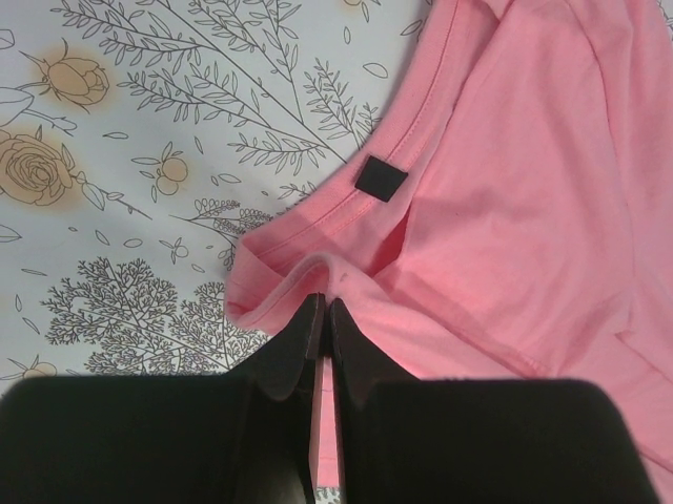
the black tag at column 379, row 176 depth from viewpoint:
18.4 centimetres
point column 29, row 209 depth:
16.0 centimetres
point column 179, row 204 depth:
17.4 centimetres
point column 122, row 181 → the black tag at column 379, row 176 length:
10.7 centimetres
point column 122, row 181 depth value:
16.4 centimetres
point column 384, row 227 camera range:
19.5 centimetres
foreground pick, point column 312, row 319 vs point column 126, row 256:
Point column 312, row 319
